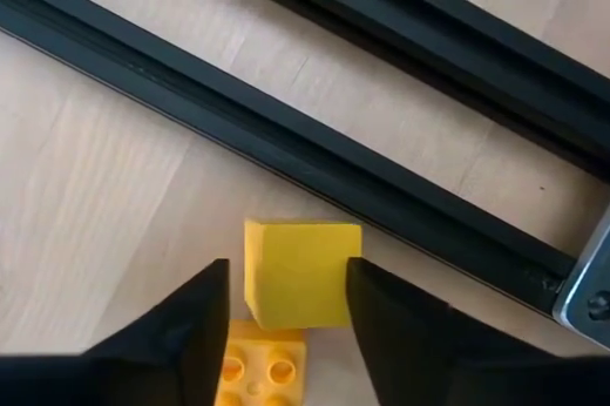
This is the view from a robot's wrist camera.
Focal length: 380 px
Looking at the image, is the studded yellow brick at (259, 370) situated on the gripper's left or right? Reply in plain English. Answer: I'd say left.
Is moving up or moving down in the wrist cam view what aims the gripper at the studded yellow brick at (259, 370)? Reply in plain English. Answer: Down from the camera's view.
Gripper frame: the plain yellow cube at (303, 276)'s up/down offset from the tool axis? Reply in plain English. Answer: Just 0.003 m up.
